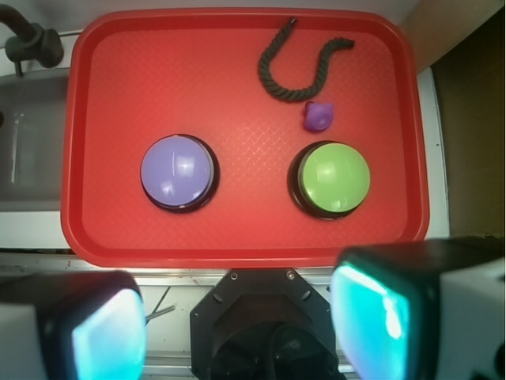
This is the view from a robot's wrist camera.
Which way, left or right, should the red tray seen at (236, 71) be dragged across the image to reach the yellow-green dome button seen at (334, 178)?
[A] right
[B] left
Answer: [A] right
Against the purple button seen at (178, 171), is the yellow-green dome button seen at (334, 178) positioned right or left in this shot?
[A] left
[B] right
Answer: [B] right
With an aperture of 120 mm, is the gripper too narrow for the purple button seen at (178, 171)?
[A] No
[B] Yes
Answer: [A] No
